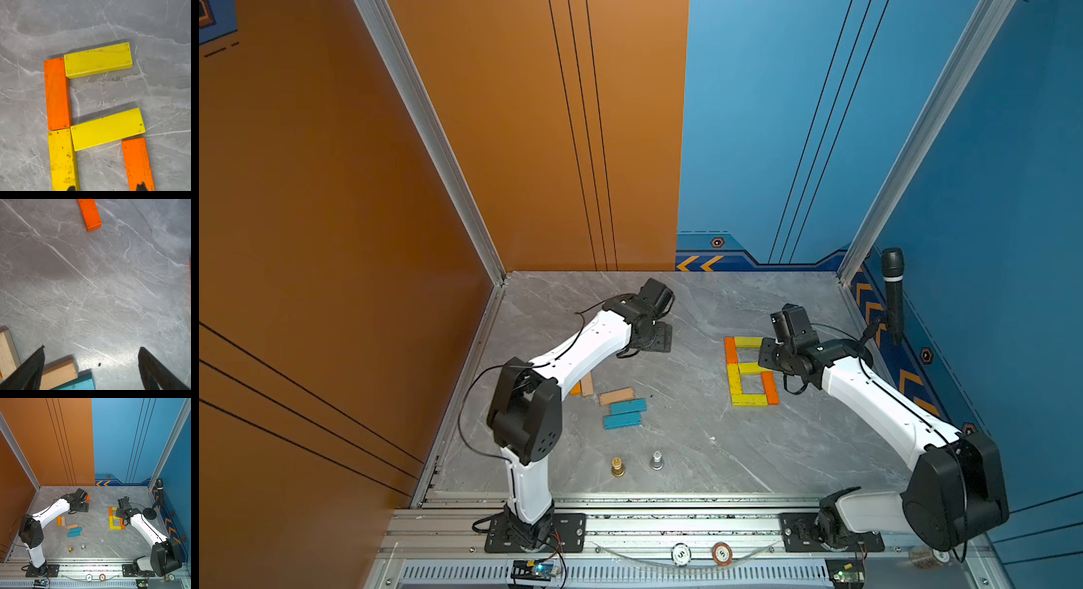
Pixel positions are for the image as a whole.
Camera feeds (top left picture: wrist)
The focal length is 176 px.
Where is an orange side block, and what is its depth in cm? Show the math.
Position in the image: (137, 164)
Endpoints: (128, 184), (153, 179)
Size in the image = sqrt((153 - 128)^2 + (184 - 179)^2) = 25 px
Actual size ≈ 2.9 cm
Depth = focal length * actual size / size in the image = 176 * 2.9 / 25 = 20.4 cm
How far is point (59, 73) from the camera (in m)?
0.236
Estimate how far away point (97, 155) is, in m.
0.227
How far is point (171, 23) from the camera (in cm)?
24.5
